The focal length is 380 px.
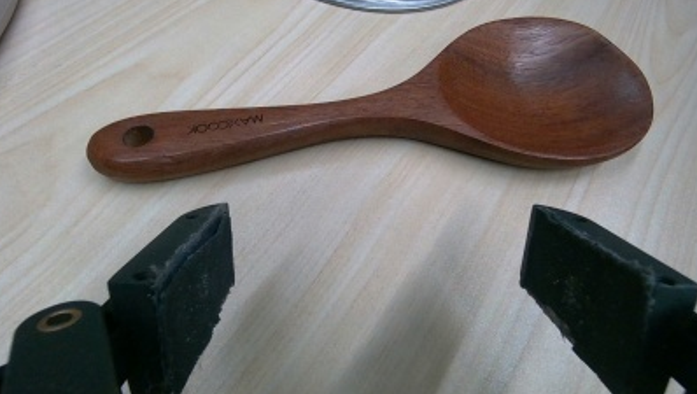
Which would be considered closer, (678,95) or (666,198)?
(666,198)

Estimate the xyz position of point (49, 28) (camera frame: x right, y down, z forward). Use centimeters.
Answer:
(-12.7, -7.2, 16.0)

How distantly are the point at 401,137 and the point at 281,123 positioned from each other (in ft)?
0.152

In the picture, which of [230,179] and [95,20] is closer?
[230,179]

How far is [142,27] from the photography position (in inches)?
6.55

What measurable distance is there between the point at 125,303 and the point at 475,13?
20.0cm

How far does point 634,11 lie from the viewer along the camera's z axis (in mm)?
208

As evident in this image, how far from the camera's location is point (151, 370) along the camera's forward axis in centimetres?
6.3

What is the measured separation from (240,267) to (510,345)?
8.8 cm

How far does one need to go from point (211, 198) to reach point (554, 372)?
0.404 feet

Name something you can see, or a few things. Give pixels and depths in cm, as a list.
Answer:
- dark wooden spoon [394,114]: 13.9 cm

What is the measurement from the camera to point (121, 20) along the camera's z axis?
0.167m

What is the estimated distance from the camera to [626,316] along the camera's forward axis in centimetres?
6.4

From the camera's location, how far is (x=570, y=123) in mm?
154

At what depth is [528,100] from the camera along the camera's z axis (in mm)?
159

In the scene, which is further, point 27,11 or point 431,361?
point 27,11

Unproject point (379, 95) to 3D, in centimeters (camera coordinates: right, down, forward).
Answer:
(1.1, -3.8, 14.2)

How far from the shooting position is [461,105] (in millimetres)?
145
